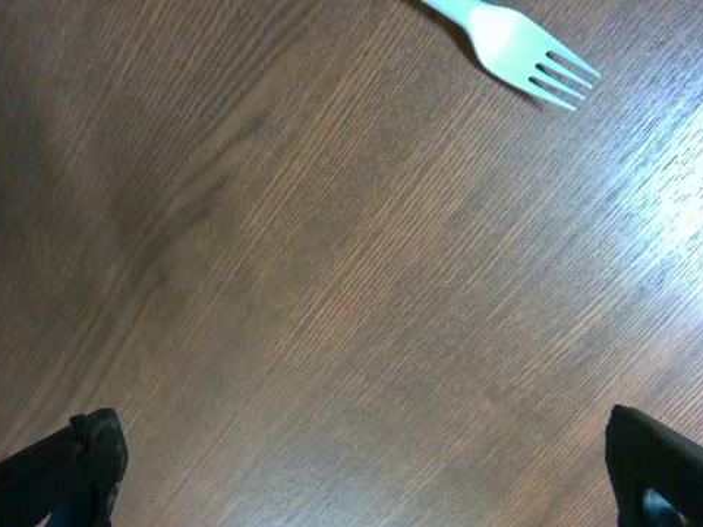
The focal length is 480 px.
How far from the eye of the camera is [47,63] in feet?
0.729

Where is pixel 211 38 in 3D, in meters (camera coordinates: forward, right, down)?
(0.214, -0.063, -0.102)

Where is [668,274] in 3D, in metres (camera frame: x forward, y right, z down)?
(0.228, 0.154, 0.005)

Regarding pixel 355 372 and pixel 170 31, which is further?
pixel 355 372

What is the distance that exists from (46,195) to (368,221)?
16.3 cm

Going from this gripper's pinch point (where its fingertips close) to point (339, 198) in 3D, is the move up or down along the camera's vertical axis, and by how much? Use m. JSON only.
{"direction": "up", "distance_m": 0.066}

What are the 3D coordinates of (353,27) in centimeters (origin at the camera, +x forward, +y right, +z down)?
(21.0, 0.1, -10.5)

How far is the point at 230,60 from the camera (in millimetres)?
216

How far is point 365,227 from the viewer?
0.232 m

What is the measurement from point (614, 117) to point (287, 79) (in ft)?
0.488

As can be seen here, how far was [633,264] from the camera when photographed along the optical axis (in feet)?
0.748

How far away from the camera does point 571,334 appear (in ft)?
0.785

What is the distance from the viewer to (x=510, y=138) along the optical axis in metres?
0.217

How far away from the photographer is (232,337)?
252 millimetres

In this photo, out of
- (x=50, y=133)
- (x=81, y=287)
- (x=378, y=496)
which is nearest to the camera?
(x=50, y=133)

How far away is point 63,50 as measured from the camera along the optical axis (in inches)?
8.66

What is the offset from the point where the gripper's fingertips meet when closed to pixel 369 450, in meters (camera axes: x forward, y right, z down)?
(0.170, 0.010, 0.070)

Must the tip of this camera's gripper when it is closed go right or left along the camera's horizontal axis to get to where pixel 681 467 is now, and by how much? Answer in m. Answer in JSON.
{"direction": "right", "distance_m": 0.051}

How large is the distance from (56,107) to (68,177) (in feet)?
0.110

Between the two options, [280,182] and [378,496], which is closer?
[280,182]

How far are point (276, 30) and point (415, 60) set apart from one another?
0.064 metres

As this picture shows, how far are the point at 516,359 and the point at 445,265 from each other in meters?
0.063

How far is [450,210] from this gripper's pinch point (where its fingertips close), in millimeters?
153

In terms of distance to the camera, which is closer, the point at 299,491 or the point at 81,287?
the point at 81,287

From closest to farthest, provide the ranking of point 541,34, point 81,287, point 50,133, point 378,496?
point 541,34
point 50,133
point 81,287
point 378,496

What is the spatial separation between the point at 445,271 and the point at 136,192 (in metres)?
0.158

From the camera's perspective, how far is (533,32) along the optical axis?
202mm
